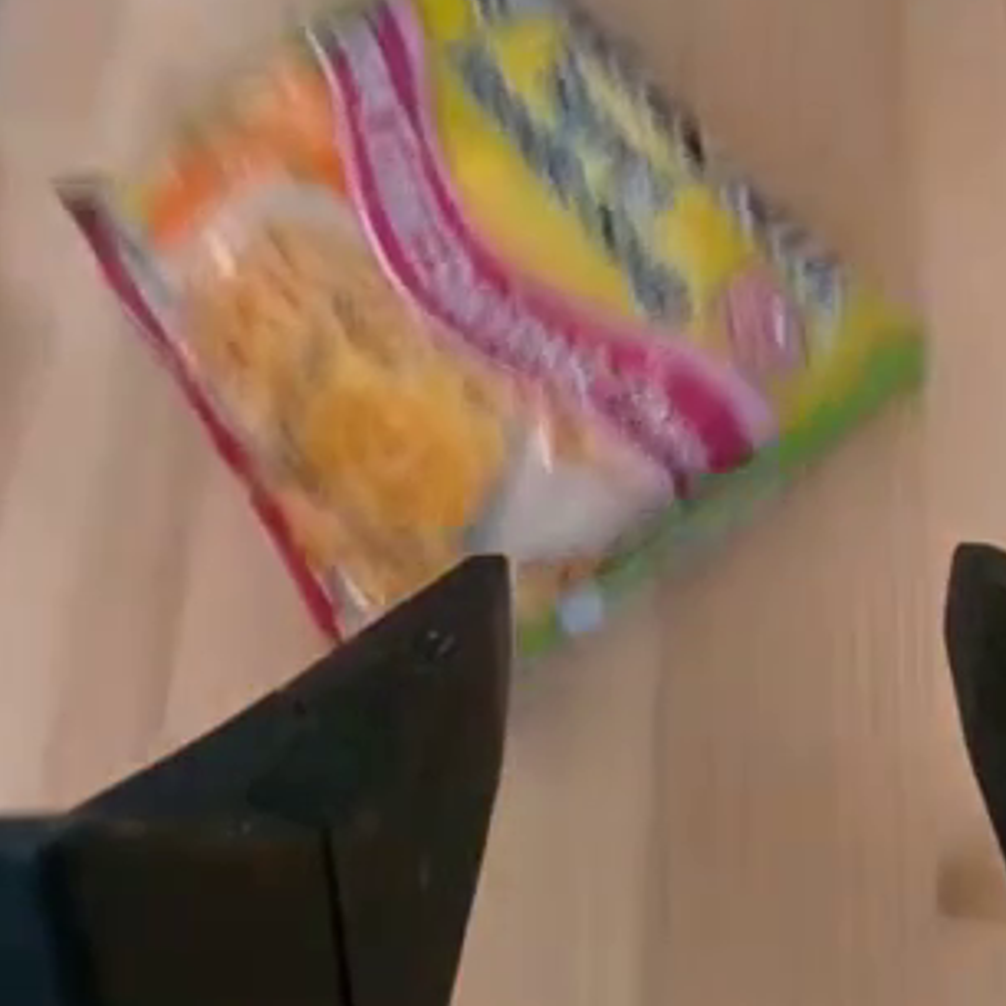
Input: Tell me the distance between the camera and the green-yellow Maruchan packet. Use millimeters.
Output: 179 millimetres
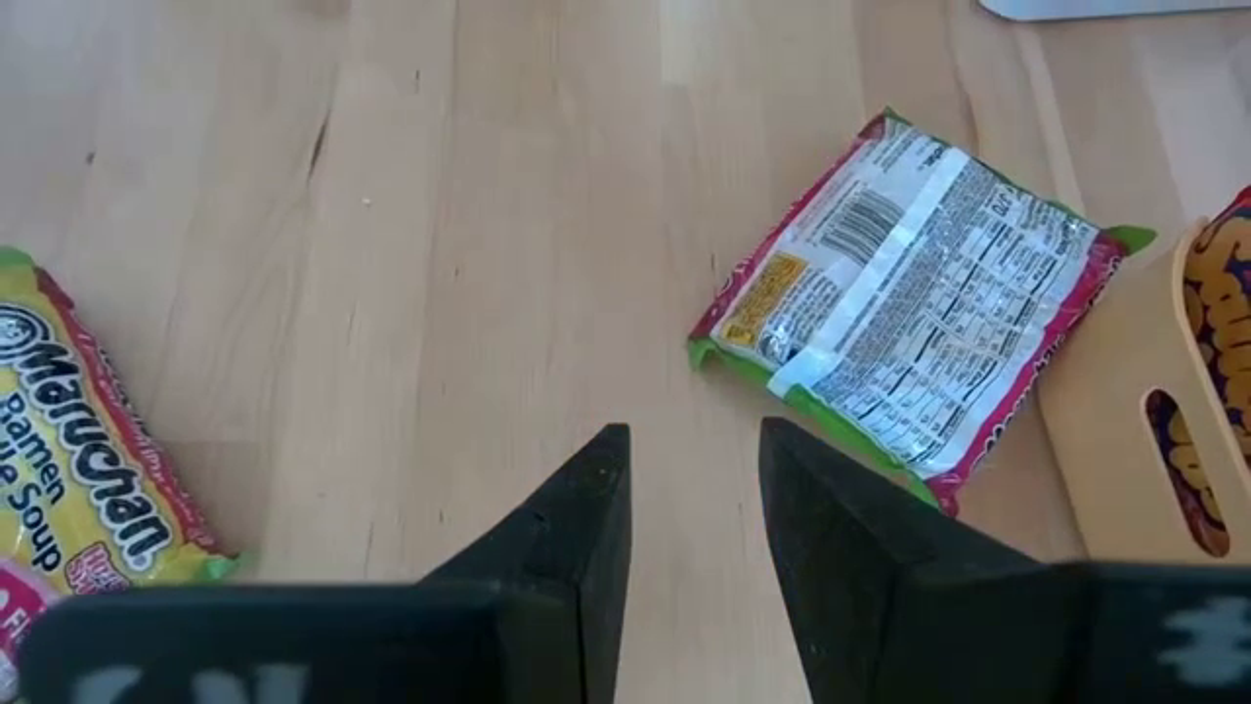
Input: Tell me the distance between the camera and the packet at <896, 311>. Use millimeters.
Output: 219 millimetres
